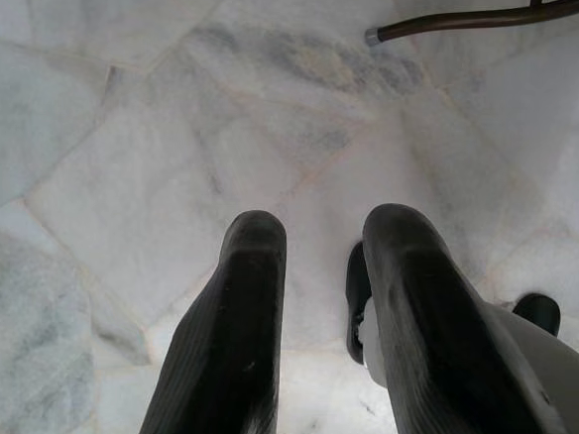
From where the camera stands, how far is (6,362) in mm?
701

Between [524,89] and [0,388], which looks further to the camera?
[0,388]

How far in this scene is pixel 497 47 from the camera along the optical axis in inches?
24.81

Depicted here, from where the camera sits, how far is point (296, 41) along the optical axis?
0.653 m

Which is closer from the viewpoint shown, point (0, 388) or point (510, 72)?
point (510, 72)

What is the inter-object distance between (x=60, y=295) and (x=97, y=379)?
0.501 feet

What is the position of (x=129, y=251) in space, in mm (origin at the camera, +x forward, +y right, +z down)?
(680, -266, 57)

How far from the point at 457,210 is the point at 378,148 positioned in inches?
6.35

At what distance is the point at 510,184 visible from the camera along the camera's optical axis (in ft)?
2.079

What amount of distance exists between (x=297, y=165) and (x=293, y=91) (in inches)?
4.78

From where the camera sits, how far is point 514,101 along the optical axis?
630 mm

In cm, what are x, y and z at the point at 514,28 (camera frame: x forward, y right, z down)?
(62.8, 35.8, -30.1)

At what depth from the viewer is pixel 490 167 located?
635mm

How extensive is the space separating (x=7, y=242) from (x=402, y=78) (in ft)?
2.351

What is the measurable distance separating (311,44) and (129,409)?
67.4 centimetres

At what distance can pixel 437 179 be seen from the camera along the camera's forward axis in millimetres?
641

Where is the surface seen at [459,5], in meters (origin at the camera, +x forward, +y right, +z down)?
(0.633, 0.272, -0.339)

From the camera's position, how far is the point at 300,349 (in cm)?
66.4

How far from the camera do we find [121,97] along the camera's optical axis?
0.682 m

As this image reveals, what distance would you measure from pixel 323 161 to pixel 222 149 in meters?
0.167
